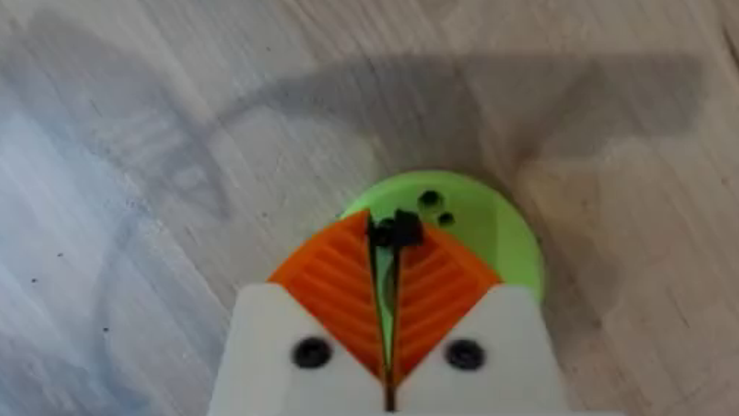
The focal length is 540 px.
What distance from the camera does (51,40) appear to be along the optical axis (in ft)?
0.720

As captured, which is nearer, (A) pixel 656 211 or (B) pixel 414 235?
(B) pixel 414 235

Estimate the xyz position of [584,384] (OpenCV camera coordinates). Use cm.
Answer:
(9.8, 8.0, 24.0)

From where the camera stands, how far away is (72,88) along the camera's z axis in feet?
0.729

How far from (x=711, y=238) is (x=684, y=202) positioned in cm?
2.1

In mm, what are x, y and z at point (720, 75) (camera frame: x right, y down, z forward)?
(144, -54, 218)

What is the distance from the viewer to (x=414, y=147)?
224 millimetres

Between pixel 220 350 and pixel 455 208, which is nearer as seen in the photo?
pixel 455 208

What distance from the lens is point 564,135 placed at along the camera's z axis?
0.223 meters

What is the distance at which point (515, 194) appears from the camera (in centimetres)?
22.7

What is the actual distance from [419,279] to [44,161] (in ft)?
0.558

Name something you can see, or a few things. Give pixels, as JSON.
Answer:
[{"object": "lime-green disc", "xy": [466, 229]}]

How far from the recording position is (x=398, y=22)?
0.711ft

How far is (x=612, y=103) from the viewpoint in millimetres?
221

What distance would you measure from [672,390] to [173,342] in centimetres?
22.6

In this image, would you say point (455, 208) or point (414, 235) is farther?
point (455, 208)

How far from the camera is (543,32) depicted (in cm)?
21.7

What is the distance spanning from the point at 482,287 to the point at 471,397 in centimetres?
4.6
